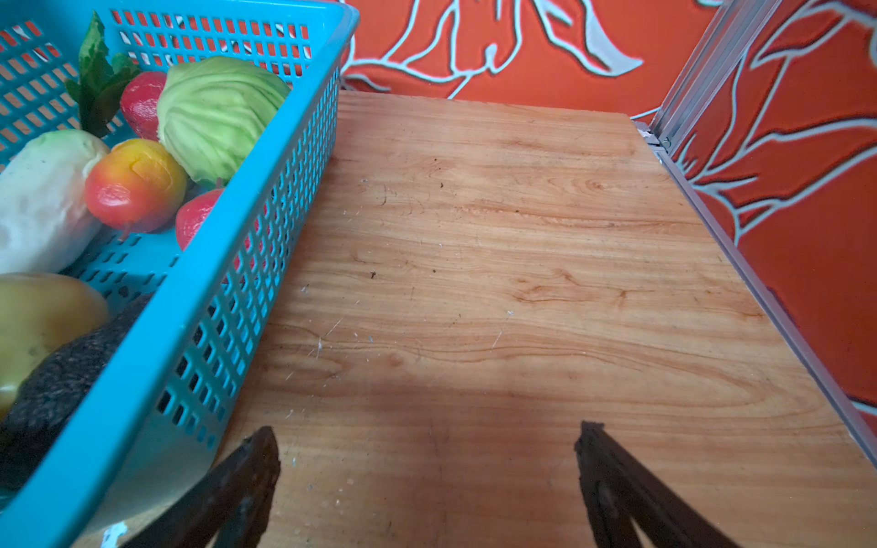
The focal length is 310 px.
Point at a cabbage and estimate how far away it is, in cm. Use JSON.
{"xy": [220, 99], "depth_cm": 20.0}
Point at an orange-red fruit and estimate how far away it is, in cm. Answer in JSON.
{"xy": [135, 183], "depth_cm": 20.2}
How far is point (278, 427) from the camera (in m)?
0.160
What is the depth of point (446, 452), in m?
0.157
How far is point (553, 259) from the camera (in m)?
0.241
